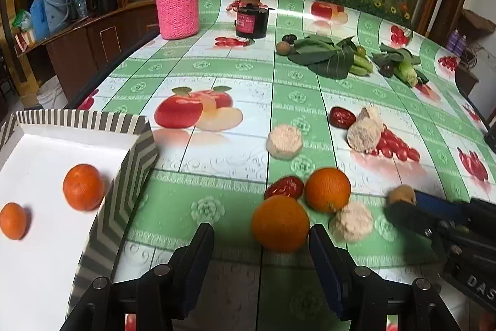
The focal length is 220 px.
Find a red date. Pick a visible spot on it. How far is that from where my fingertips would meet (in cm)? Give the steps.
Where the fingertips would meet: pixel (260, 234), depth ≈ 13.1 cm
Red date: pixel (285, 187), depth ≈ 14.3 cm
Ahead = object depth − fingertip depth = 14.3 − 13.1 = 1.2 cm
Right of the fingertips ≈ 1.7 cm
Down from the fingertips ≈ -2.8 cm
Straight-line distance = √(ahead² + right² + down²) = √(1.2² + 1.7² + (-2.8)²) = 3.5 cm
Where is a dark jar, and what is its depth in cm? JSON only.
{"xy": [251, 20], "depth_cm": 30.4}
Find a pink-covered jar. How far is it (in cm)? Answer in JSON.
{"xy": [177, 6], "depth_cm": 26.5}
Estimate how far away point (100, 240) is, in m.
0.090
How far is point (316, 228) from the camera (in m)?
0.110
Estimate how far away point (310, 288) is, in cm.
11.8
